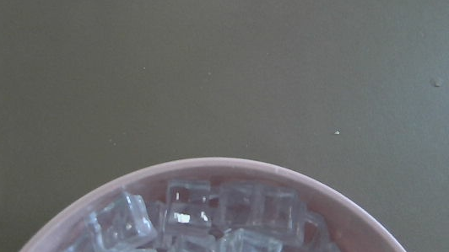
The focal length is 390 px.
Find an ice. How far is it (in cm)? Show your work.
Position in the image: (120, 227)
Edges: (91, 236), (146, 212)
Apparent size = sqrt((146 - 91)^2 + (236 - 212)^2) = 60 px
Actual size ≈ 2.9 cm
Distance = focal length * actual size / apparent size = 390 * 2.9 / 60 = 18.9 cm
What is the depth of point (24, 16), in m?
0.272
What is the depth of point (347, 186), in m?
0.265
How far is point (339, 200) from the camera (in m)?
0.165
